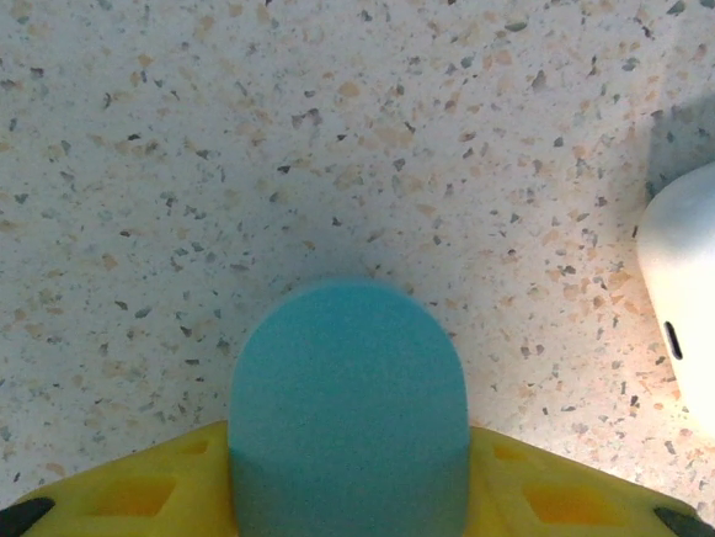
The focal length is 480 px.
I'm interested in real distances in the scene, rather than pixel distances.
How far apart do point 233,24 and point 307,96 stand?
20mm

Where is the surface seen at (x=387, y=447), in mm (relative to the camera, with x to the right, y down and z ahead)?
(5, 28, 75)

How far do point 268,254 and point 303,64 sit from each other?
1.51 inches

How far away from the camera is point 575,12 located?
9.9 cm

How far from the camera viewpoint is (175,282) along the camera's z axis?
97 millimetres

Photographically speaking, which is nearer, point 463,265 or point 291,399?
point 291,399

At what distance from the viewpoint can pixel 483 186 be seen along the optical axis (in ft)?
0.329

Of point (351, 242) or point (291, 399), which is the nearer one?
point (291, 399)

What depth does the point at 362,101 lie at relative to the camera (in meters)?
0.097

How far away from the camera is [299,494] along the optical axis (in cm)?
7.5

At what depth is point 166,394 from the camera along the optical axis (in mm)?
99

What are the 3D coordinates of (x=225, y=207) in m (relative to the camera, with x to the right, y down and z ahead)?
(-0.027, -0.012, 0.097)

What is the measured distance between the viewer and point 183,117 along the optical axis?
0.310ft

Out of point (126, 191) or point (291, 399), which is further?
point (126, 191)

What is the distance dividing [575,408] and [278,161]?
0.084 m

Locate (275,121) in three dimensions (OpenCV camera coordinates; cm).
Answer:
(-1.7, -2.9, 9.6)

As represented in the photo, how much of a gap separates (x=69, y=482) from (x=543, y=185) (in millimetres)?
99

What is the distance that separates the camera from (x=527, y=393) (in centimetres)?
10.5

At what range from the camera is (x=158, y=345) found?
98mm

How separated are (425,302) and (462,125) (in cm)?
3.7

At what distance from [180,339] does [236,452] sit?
1.28 inches
